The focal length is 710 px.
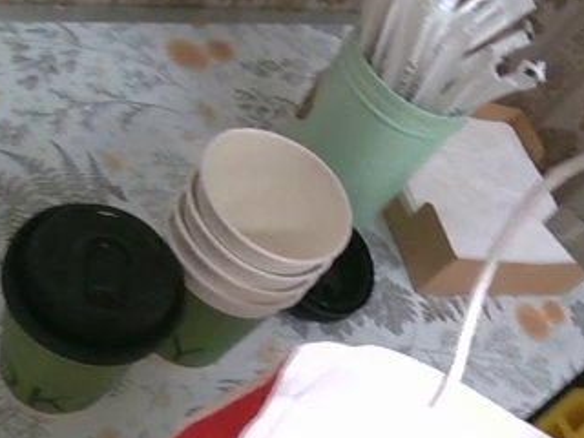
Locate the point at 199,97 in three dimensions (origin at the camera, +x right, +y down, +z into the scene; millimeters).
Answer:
(-80, -105, 643)

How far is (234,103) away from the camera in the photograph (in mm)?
662

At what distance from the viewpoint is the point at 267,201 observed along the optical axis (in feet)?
1.243

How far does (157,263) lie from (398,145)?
23.0 cm

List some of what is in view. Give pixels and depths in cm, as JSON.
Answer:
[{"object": "takeout coffee", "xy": [93, 307], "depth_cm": 31.9}]

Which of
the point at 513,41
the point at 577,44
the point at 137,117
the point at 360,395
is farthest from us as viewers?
the point at 577,44

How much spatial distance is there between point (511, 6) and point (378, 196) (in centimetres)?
16.8

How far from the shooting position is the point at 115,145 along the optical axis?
1.842 feet

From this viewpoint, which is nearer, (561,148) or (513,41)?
(513,41)

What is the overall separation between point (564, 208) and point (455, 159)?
51.0 centimetres

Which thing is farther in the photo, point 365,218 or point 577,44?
point 577,44

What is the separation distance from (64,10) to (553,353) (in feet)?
1.776

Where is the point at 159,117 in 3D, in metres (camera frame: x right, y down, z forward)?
(-0.109, -0.082, 0.604)

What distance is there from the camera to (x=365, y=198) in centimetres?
56.9

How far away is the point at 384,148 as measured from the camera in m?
0.525

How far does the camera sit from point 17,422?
15.56 inches

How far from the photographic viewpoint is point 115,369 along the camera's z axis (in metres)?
0.351

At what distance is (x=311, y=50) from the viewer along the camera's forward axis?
30.58 inches
